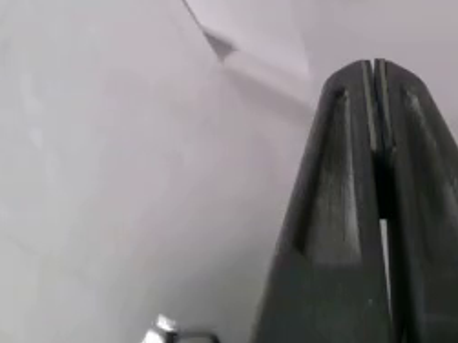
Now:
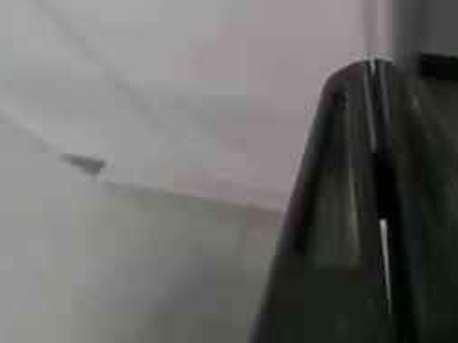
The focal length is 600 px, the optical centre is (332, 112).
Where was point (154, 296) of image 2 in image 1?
[254, 194]
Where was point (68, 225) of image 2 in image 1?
[185, 101]
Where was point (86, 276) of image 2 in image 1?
[192, 155]
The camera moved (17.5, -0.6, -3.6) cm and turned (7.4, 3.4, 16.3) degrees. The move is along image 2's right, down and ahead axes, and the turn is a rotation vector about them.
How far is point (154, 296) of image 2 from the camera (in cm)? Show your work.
In image 1: (254, 194)
Lens distortion: small
Without the rotation = (254, 194) rotated by (-7.4, -3.4, -16.3) degrees = (254, 300)
Disparity in x = 254 - 154 = 100 px
Pixels from centre = 254 - 332 = -78 px
Depth = (focal length * move right - pixels from centre * move ahead) / disparity = (600 * 17.5 - (-78) * (-3.6)) / 100 = (10500 - 280.8) / 100 = 10219.2 / 100 = 102.2 cm
